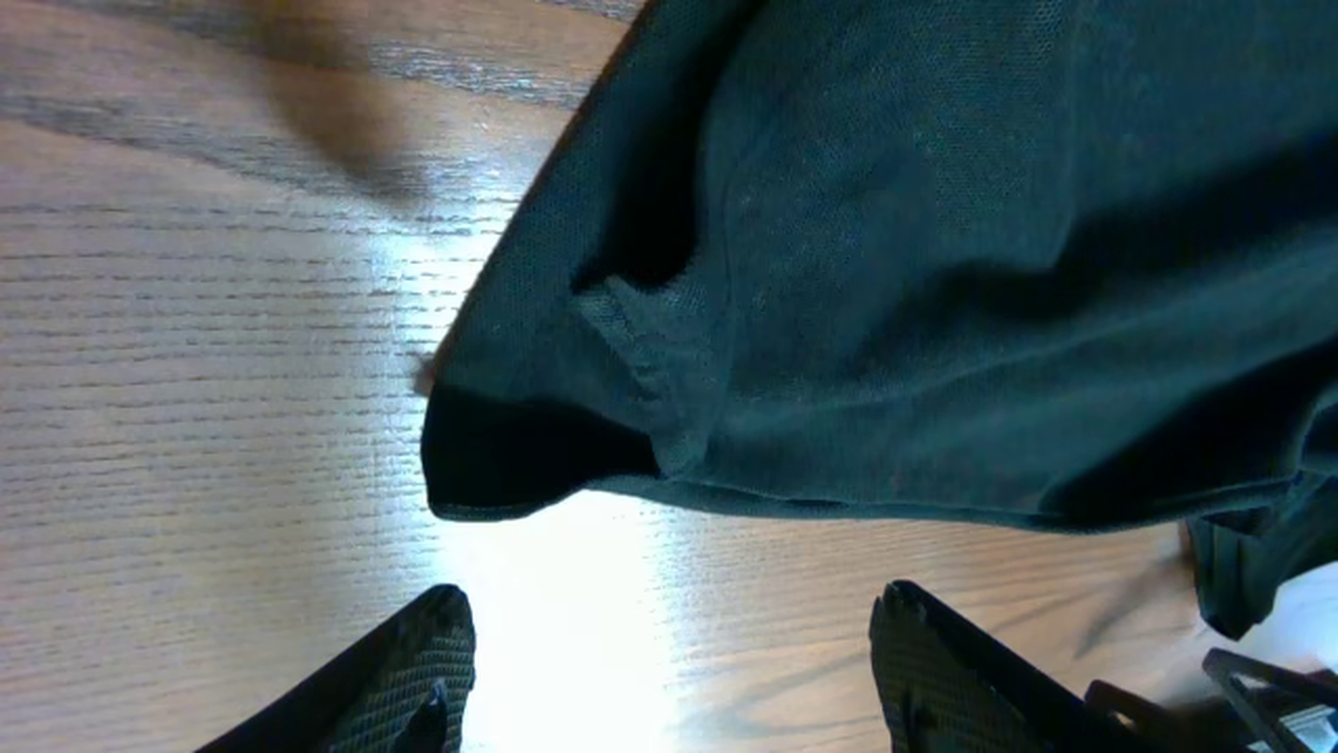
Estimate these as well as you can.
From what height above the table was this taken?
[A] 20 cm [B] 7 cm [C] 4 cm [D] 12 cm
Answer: D
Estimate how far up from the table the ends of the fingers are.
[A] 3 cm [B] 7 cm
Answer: B
